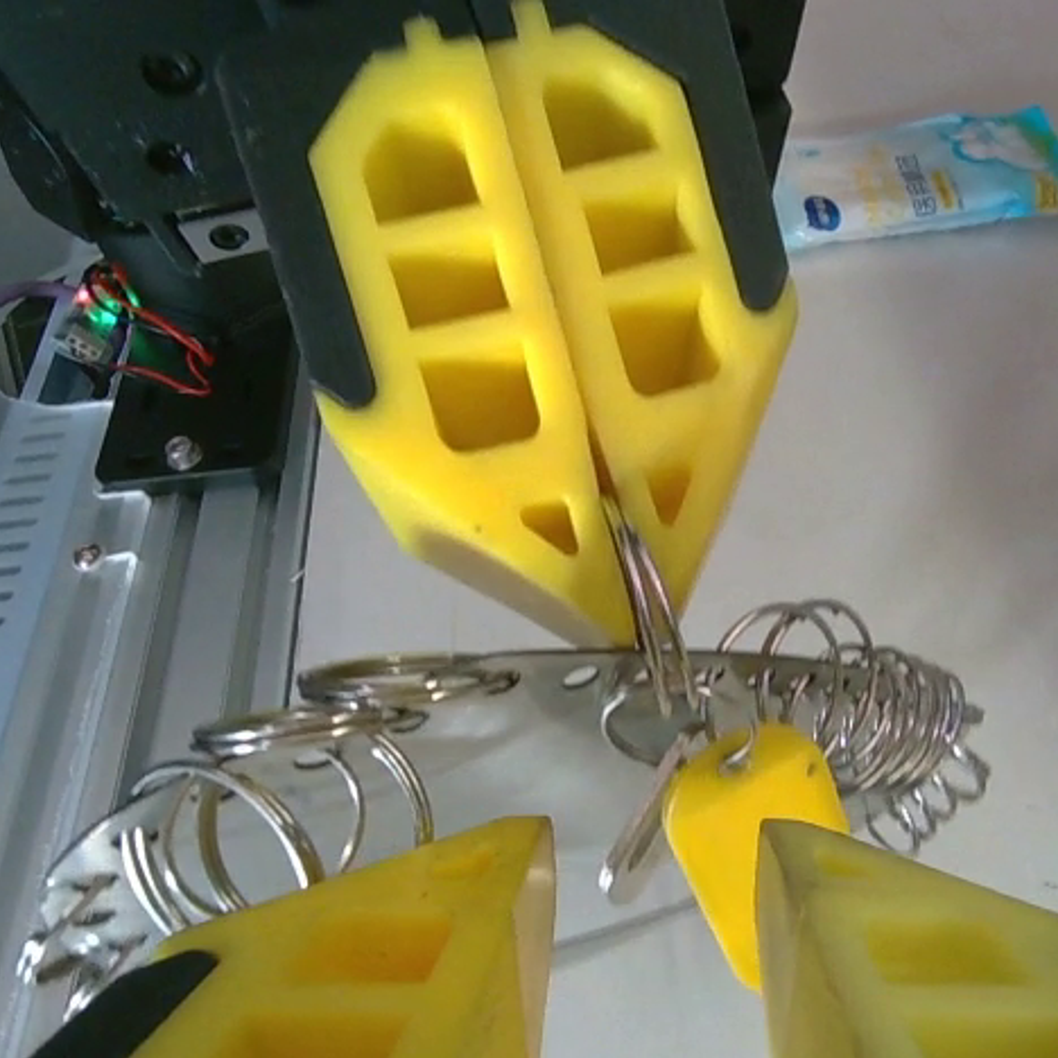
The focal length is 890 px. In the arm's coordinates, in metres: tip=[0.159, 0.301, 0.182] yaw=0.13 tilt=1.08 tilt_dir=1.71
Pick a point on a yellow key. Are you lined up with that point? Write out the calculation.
Yellow key: pixel (738, 810)
Where the gripper would land if lowered straight down: (655, 1039)
Gap right in the picture ~ 0.009 m
Gap up in the picture ~ 0.009 m
Picture right, in the arm's axes = (cos(yaw), sin(yaw)) = (cos(0.13), sin(0.13)) = (0.992, 0.130)
Picture up, in the arm's axes = (-sin(yaw), cos(yaw)) = (-0.130, 0.992)
Move = gap right * picture right + gap up * picture up = 0.009 * (0.992, 0.130) + 0.009 * (-0.130, 0.992) = (0.008, 0.010) m
Target = tip + move = (0.159, 0.301) + (0.008, 0.010) = (0.167, 0.311) m
Length of the move = sqrt(0.008**2 + 0.010**2) = 0.013 m
Lined up (within 0.02 m)? 0.013 < 0.02, so yes
